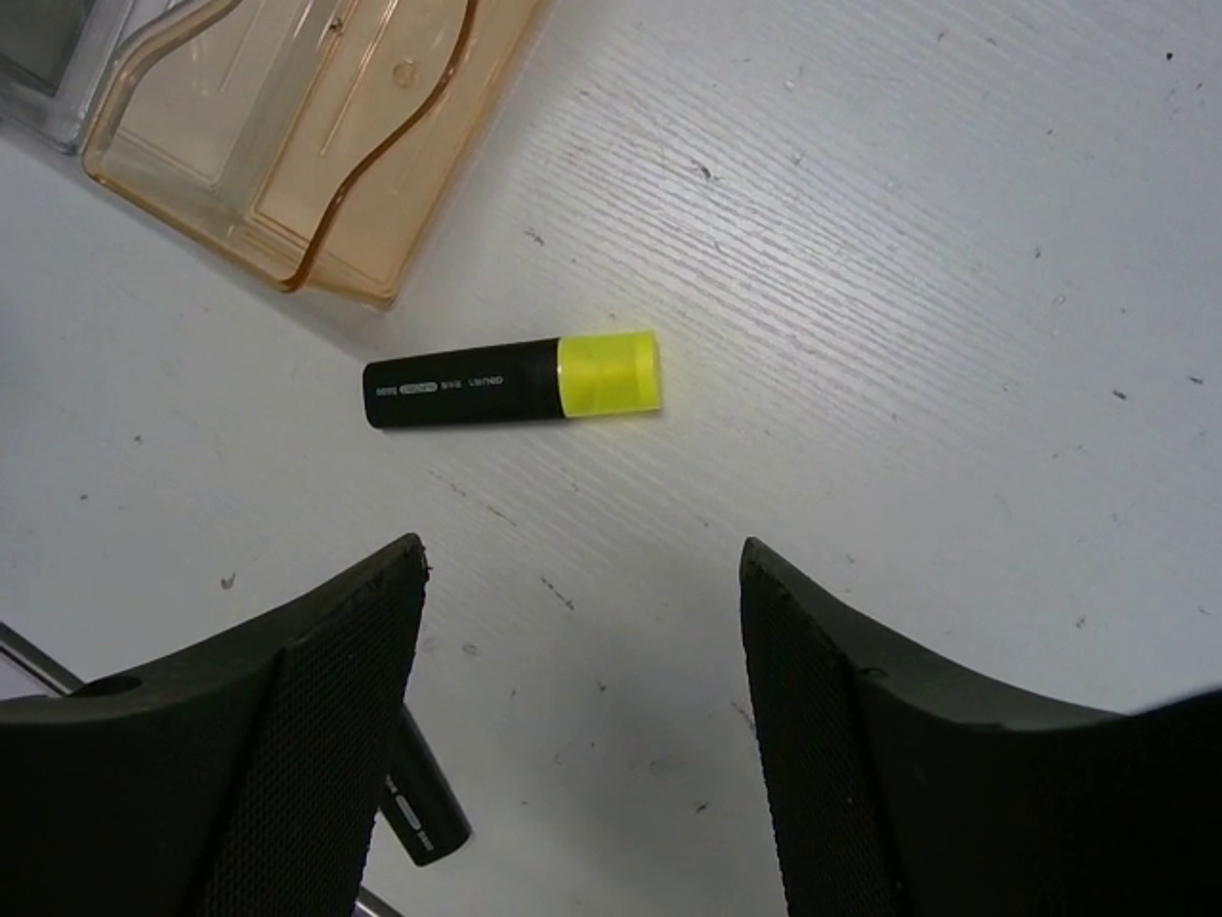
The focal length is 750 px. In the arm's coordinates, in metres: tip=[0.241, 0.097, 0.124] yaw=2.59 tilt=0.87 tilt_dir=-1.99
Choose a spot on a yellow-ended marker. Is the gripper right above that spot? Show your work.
Yellow-ended marker: pixel (562, 377)
Where the gripper would land: (646, 507)
Error right in the image: about -0.026 m
Error up in the image: about 0.044 m
Image right, in the arm's axes = (cos(yaw), sin(yaw)) = (cos(2.59), sin(2.59)) = (-0.852, 0.524)
Image up, in the arm's axes = (-sin(yaw), cos(yaw)) = (-0.524, -0.852)
Move = error right * image right + error up * image up = -0.026 * (-0.852, 0.524) + 0.044 * (-0.524, -0.852) = (-0.001, -0.051) m
New position = tip + move = (0.241, 0.097) + (-0.001, -0.051) = (0.240, 0.046) m
Length of the move = sqrt((-0.001)^2 + (-0.051)^2) = 0.051 m
Lined up (within 0.02 m)? 0.051 >= 0.02, so no
